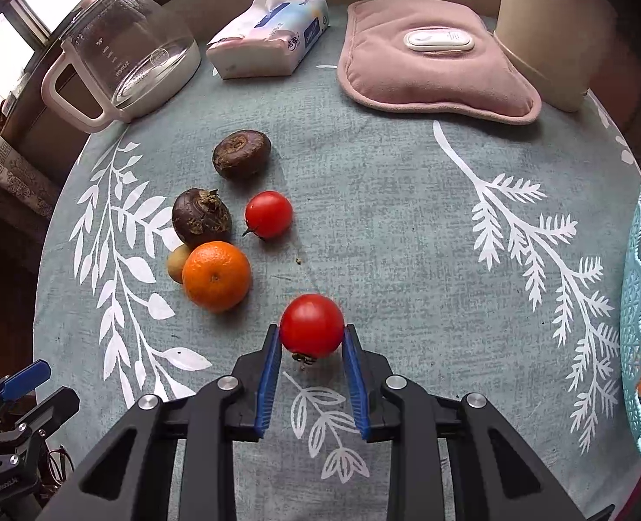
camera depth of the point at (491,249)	133 millimeters
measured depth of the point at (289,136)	182 millimeters
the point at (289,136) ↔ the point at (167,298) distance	148 millimeters
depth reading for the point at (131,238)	190 millimeters
